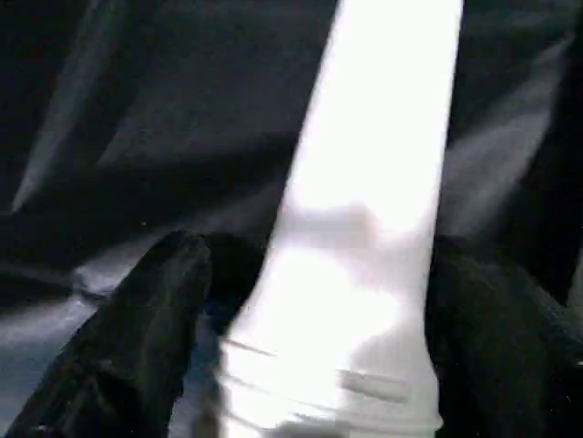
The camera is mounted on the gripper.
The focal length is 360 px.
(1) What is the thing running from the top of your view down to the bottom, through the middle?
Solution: It's a white, tube-like piece with a wider, ridged end, though I can't tell exactly what it's for.
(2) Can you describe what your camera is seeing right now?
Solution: I see a blurry close-up of a smooth white object that widens toward a ridged end, lying between dark gripper fingers over a shiny, wrinkled black surface.
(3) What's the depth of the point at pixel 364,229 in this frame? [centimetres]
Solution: 8.1 cm
